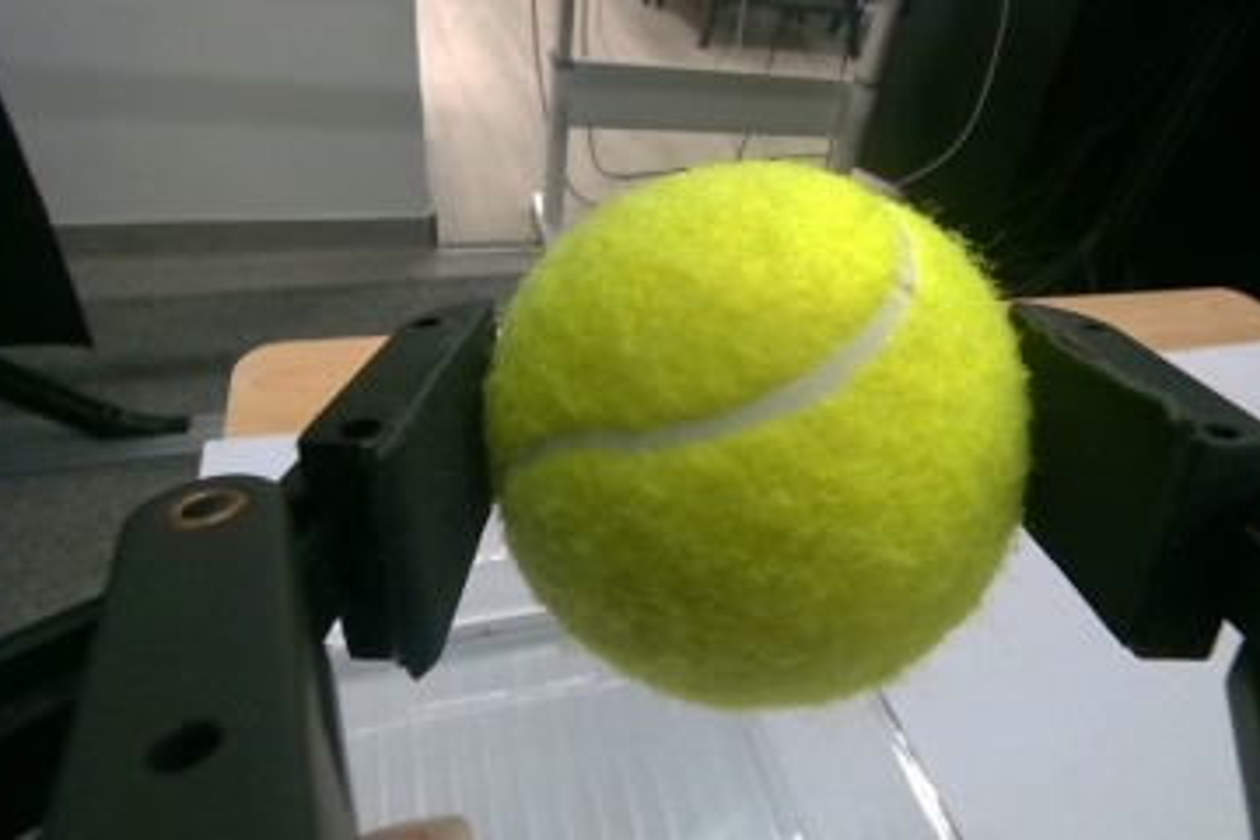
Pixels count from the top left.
(1) Hey, how wide's the tennis ball? (in mm)
Solution: approx. 65mm
(2) Let me know the depth of the tennis ball. (in mm)
Solution: approx. 78mm
